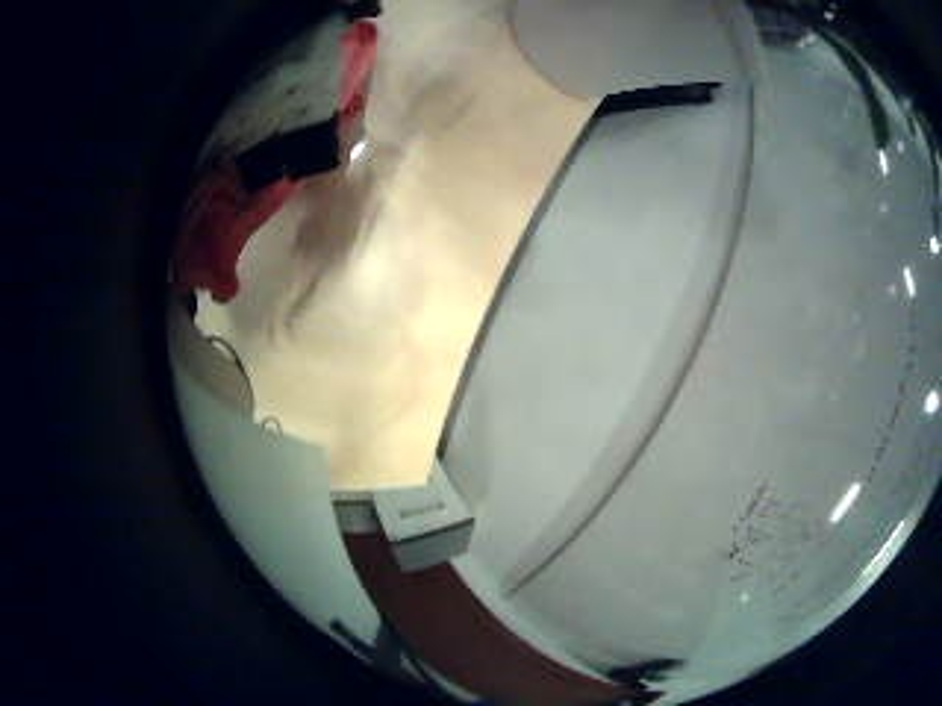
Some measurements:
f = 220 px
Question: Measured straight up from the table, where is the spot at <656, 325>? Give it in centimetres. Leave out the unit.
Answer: 3.9

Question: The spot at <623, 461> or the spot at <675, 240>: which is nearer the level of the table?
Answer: spot at <675, 240>

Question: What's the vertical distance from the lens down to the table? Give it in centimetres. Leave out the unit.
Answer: 20.3

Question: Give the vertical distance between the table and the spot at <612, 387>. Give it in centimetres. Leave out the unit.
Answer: 0.0

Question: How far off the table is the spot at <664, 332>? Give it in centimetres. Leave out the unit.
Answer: 6.5

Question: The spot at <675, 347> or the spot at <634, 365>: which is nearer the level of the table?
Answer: spot at <634, 365>

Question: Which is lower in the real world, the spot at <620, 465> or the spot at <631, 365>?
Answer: spot at <631, 365>

